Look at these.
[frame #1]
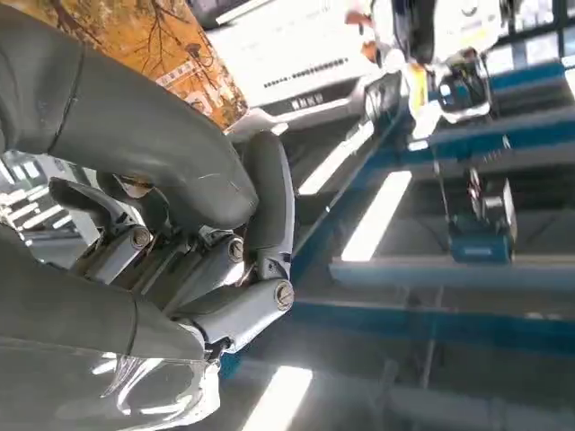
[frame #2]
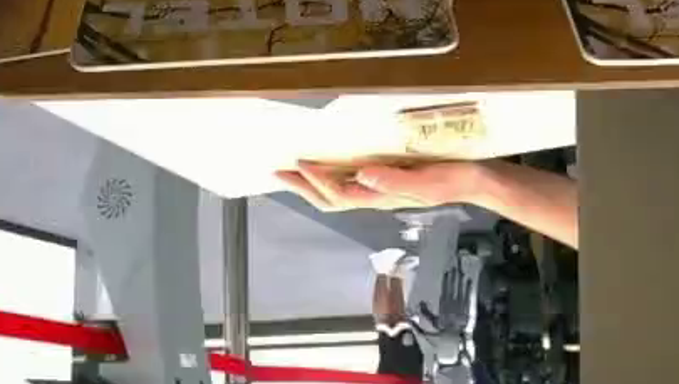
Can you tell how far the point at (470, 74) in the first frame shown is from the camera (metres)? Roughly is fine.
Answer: 1.8
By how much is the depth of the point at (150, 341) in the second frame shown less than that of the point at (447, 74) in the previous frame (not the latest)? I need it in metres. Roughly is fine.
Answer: 0.4
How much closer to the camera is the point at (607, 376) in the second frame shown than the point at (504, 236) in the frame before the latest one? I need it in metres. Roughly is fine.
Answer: 1.7
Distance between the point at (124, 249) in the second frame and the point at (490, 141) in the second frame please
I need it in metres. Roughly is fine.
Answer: 1.1
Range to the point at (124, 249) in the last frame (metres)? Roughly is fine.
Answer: 1.5
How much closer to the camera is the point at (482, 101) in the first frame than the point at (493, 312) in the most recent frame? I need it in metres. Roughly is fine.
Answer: 0.3
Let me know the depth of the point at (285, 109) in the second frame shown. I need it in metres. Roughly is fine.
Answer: 0.5
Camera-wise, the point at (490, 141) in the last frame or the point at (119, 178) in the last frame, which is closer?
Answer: point at (490, 141) in the last frame
